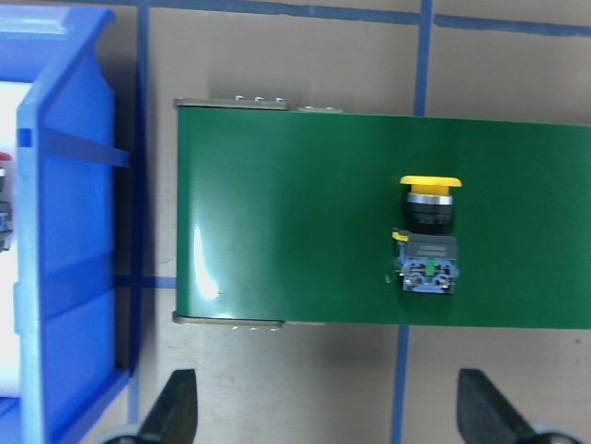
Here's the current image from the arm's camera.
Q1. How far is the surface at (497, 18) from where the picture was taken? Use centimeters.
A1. The surface at (497, 18) has a depth from the camera of 36.9 cm.

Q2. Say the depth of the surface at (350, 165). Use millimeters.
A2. The camera is separated from the surface at (350, 165) by 305 mm.

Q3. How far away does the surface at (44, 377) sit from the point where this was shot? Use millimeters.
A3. The camera sees the surface at (44, 377) at a depth of 248 mm.

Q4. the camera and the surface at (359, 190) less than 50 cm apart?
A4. yes

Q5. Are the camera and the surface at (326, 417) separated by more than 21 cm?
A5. yes

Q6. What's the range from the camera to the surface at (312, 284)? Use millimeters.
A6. The surface at (312, 284) has a depth from the camera of 309 mm.

